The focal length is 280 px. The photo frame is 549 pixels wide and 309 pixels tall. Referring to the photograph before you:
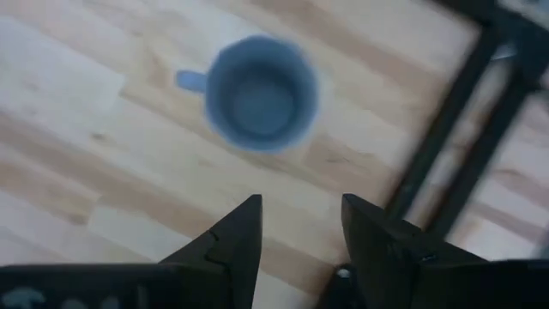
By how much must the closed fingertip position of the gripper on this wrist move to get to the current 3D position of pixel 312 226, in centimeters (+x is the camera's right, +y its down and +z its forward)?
(3.2, 6.4, 21.4)

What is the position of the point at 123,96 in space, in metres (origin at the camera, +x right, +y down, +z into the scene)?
(-0.168, -0.065, 0.303)

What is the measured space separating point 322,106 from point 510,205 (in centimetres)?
25.0

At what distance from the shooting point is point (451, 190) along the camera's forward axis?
1.026 feet

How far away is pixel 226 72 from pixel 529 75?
32.7cm

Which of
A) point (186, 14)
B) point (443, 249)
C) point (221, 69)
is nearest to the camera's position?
point (443, 249)

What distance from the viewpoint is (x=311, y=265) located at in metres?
0.33

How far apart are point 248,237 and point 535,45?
39.1 cm

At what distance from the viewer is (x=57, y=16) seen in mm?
294

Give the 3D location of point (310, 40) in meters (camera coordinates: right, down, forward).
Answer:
(0.039, -0.126, 0.305)

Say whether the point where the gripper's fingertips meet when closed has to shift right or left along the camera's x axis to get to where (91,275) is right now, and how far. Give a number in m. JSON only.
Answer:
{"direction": "left", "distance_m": 0.034}

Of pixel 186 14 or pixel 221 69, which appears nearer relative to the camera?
pixel 221 69

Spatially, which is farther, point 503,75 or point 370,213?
point 503,75

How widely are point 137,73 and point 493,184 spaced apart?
0.42m

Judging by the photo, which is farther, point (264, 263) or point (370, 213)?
point (264, 263)

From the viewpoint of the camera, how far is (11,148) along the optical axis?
0.30 m

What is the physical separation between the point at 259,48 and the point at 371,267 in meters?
0.19

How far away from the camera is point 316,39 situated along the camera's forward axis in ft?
1.00

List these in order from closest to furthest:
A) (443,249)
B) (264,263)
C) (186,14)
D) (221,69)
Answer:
(443,249) < (221,69) < (186,14) < (264,263)

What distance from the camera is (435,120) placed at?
318mm

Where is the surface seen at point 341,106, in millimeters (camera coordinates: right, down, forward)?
(74, -56, 313)

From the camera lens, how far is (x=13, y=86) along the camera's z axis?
29.9 cm

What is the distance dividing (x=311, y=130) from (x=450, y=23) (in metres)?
0.20

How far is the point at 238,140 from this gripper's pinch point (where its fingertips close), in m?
0.12

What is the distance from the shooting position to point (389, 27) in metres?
0.31

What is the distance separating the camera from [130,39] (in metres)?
0.30

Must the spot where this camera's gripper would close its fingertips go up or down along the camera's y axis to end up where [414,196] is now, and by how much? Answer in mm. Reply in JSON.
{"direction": "down", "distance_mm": 27}
